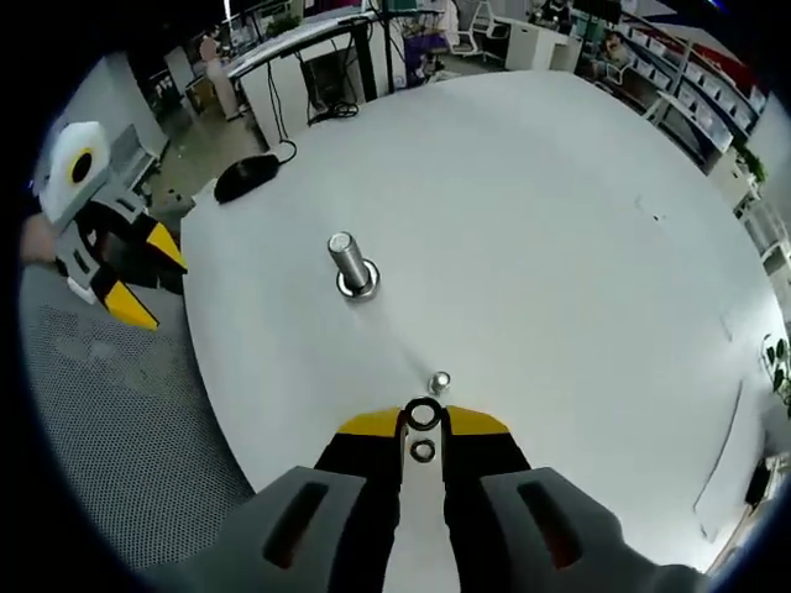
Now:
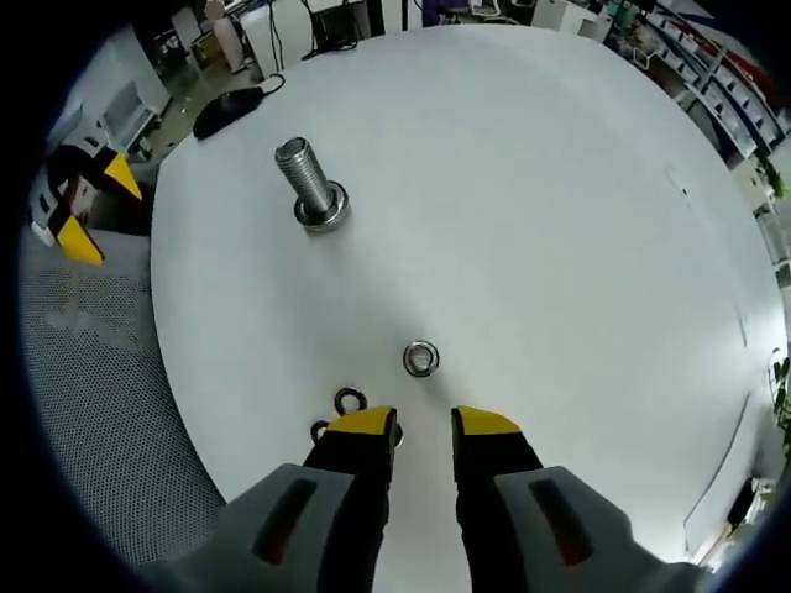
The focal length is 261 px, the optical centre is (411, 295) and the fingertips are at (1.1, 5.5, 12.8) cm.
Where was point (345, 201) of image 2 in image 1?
[377, 276]
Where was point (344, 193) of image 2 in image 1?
[375, 269]
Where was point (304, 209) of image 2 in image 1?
[344, 282]
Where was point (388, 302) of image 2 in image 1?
[414, 352]
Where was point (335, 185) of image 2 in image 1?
[368, 263]
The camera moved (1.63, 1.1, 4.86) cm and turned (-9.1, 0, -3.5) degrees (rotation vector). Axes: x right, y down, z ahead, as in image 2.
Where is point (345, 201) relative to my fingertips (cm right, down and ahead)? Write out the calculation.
In image 1: (377, 276)
Lens distortion: too large to triangulate
Estimated depth ~ 15.5 cm
Right of the camera ~ -4.2 cm
Down from the camera ~ -5.9 cm
Offset = (right, down, depth) - fingertips = (-4.2, -5.9, 15.5) - (1.1, 5.5, 12.8) = (-5.3, -11.4, 2.7) cm
If I closed now, would that point be between the fingertips? no
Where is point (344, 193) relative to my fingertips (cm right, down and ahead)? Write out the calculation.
In image 1: (375, 269)
Lens distortion: too large to triangulate
Estimated depth ~ 15.4 cm
Right of the camera ~ -4.3 cm
Down from the camera ~ -6.5 cm
Offset = (right, down, depth) - fingertips = (-4.3, -6.5, 15.4) - (1.1, 5.5, 12.8) = (-5.4, -12.0, 2.6) cm
If I closed now, would that point be between the fingertips? no
